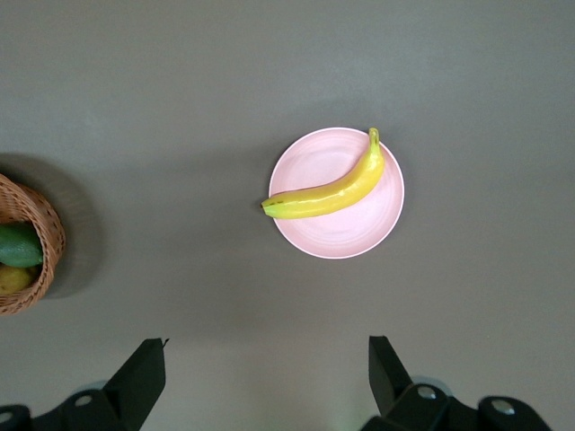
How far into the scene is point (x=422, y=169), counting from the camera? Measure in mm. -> 522
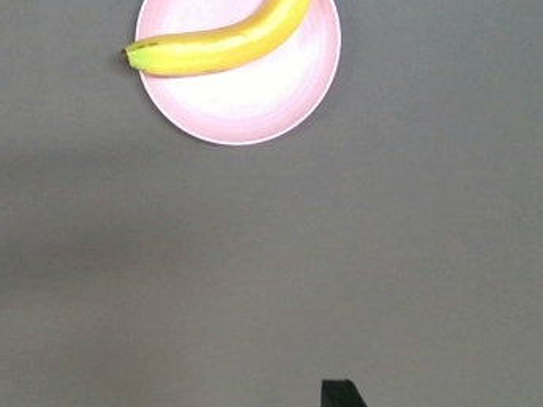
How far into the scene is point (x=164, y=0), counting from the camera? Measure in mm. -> 578
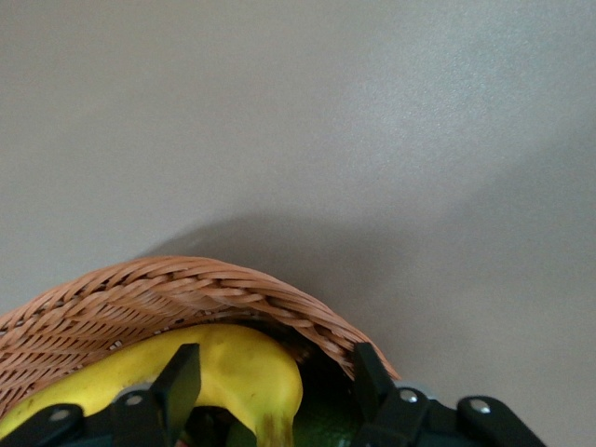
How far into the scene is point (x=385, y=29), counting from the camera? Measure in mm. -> 204
